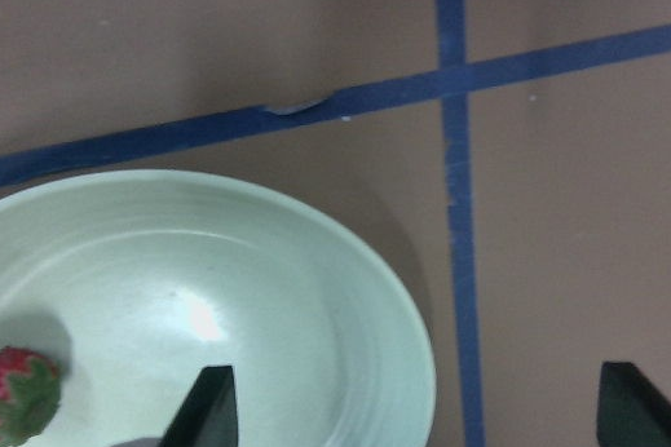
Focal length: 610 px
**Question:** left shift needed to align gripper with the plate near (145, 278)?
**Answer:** Yes

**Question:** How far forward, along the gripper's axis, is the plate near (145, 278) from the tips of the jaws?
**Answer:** It's 1.9 in.

